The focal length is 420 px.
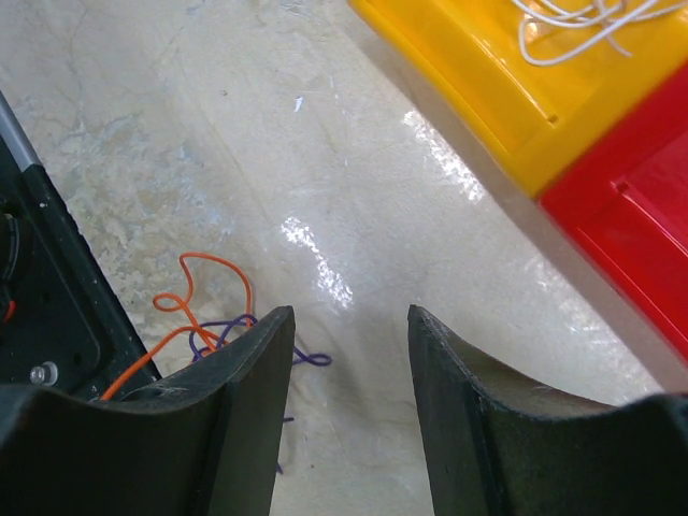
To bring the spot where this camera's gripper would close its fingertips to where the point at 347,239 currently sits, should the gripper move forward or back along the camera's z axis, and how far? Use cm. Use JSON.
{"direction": "forward", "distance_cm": 4.8}

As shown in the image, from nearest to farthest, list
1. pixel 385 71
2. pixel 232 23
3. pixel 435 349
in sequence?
pixel 435 349, pixel 385 71, pixel 232 23

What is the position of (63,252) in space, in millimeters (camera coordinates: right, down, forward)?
(-164, -7, 238)

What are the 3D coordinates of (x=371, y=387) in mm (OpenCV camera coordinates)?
(8, 55, 188)

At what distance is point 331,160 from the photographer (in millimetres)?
203

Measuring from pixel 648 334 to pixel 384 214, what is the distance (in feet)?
0.381

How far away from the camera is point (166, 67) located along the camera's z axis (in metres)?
0.234

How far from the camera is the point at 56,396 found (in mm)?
37

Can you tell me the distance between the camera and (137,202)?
0.760ft

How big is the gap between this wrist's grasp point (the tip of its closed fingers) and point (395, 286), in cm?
4.5

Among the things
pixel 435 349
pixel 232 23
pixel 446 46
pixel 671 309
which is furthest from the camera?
pixel 232 23

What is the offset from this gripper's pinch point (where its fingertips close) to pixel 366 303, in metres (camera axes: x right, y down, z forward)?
(0.007, 0.000, 0.043)

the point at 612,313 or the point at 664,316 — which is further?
the point at 612,313

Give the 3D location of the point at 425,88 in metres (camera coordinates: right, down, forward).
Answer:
(0.033, -0.081, 0.193)

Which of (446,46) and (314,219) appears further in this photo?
(314,219)

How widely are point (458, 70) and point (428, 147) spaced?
4.3 centimetres

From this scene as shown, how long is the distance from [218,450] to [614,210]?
12.9 cm

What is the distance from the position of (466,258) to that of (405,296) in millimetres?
31

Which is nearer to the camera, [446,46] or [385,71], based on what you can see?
[446,46]

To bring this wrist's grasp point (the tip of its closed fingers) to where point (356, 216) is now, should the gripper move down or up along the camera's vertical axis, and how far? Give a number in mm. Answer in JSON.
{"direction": "up", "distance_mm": 40}

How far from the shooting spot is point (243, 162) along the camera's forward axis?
21.6 cm

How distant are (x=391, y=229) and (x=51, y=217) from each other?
0.200 meters

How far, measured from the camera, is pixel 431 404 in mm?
104

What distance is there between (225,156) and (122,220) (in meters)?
0.071

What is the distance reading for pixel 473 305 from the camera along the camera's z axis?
0.589 ft

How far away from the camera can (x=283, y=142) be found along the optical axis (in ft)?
0.690

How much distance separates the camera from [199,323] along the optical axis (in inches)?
8.45
